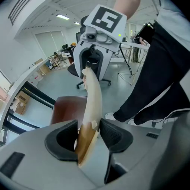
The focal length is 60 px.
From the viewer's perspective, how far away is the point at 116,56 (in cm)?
152.9

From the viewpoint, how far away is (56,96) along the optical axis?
1.065 metres

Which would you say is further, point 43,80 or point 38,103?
point 43,80

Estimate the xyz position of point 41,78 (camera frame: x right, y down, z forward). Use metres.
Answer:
(-2.275, -0.729, 1.717)

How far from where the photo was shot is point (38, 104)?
39.36 inches

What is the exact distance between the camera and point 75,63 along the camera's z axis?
14.4cm

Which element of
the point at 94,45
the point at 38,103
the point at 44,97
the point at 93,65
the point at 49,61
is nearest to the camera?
the point at 94,45

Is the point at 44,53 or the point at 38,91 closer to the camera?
the point at 38,91

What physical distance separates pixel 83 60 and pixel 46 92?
164.5 centimetres

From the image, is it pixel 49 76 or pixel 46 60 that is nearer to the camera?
pixel 46 60

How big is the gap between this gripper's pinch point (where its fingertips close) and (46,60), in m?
0.439

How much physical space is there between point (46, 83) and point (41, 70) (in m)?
1.137

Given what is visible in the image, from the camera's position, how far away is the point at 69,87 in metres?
1.167

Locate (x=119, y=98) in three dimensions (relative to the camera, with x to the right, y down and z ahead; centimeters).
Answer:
(39.7, 5.2, 88.6)

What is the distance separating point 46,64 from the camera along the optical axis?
2148 millimetres

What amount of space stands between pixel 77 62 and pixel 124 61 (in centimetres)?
193.5

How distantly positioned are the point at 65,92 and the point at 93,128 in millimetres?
1196

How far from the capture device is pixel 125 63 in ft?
4.733

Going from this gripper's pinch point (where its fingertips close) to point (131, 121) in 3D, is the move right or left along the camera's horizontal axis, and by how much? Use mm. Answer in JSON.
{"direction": "right", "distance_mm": 485}

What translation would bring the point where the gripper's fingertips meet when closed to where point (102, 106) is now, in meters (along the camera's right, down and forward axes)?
(0.128, 0.128, 0.731)

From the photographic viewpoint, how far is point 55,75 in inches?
64.00

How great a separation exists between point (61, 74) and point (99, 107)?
1.947 metres

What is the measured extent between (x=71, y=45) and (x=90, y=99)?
20.868 ft

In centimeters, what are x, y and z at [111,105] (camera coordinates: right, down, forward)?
(25.3, 15.6, 84.0)

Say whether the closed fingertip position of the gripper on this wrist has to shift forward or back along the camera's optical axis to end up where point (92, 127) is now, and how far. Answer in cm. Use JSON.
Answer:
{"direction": "back", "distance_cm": 3.1}

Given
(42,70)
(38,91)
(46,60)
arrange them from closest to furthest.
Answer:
(46,60)
(38,91)
(42,70)

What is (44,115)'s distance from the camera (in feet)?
2.711
